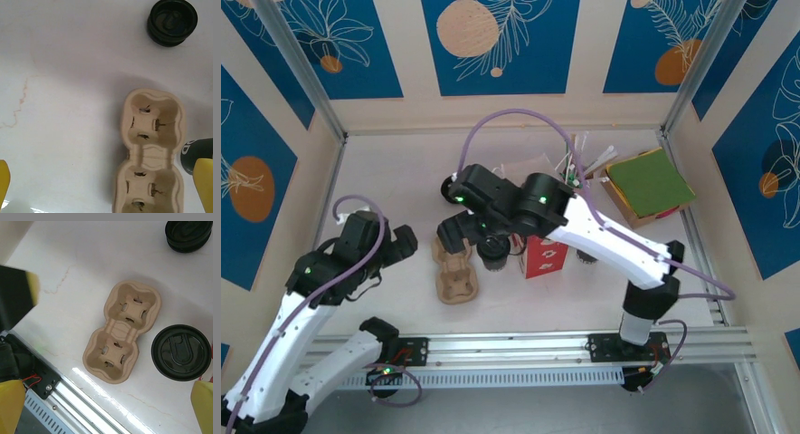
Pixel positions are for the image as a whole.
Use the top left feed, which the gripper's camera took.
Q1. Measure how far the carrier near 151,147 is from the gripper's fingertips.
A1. Looks like 20.6 centimetres.

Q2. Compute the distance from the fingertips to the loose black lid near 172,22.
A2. It's 36.4 centimetres.

